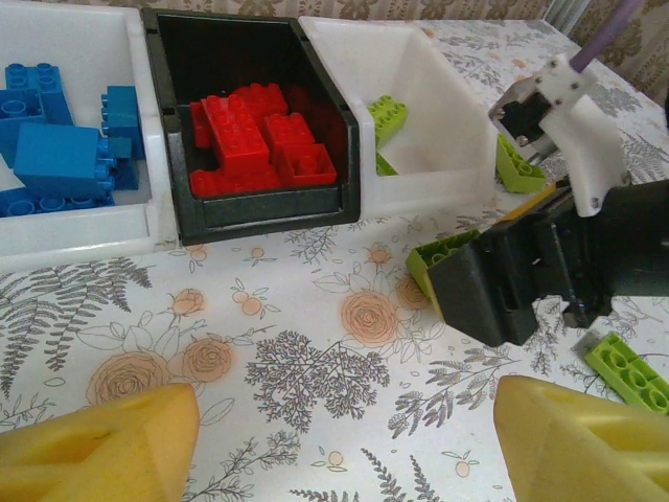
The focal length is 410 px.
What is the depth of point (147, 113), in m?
0.229
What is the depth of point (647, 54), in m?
0.643
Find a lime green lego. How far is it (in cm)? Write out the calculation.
Location: (387, 113)
Opposite edges: (369, 106), (396, 133)
Apparent size = sqrt((396 - 369)**2 + (133 - 106)**2) = 38 px
Physical size ~ 3.6 cm
Depth = focal length * physical size / apparent size = 410 * 3.6 / 38 = 38.8 cm
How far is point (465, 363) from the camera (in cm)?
26.9
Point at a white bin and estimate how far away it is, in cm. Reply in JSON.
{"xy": [439, 178], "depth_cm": 30.7}
